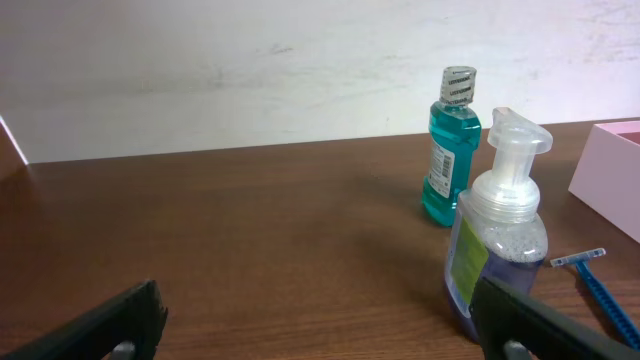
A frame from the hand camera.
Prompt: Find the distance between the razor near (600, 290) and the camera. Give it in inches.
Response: Maybe 11.3 inches.

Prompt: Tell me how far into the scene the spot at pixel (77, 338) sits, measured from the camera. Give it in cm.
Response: Somewhere near 6.3 centimetres.

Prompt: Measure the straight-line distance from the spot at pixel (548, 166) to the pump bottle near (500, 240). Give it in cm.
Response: Estimated: 35.9 centimetres.

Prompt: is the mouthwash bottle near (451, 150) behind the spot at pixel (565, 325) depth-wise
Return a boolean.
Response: true

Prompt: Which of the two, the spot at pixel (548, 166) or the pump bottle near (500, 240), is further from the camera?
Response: The spot at pixel (548, 166) is further away.

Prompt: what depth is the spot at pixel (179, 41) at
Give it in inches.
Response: The depth is 21.2 inches.

